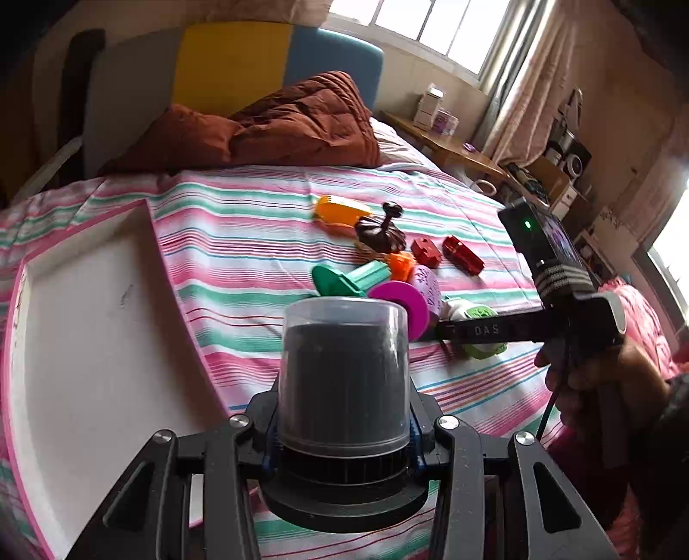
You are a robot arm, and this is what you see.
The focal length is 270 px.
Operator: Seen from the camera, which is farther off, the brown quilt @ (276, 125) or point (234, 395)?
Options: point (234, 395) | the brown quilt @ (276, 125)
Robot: the brown quilt @ (276, 125)
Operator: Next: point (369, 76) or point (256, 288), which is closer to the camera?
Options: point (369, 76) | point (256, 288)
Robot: point (256, 288)
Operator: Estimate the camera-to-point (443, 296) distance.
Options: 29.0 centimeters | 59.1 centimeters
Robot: 29.0 centimeters
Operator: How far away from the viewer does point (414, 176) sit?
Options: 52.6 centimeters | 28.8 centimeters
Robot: 52.6 centimeters
